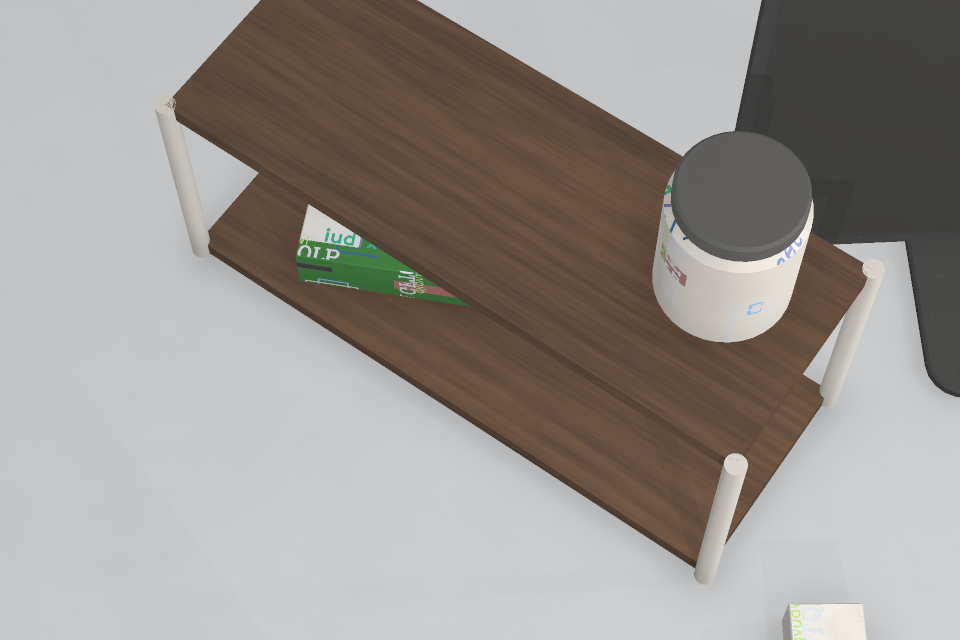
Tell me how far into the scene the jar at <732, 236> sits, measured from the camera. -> About 3.7 feet.
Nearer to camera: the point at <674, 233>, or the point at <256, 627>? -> The point at <674, 233>.
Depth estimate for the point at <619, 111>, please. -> About 5.0 feet.
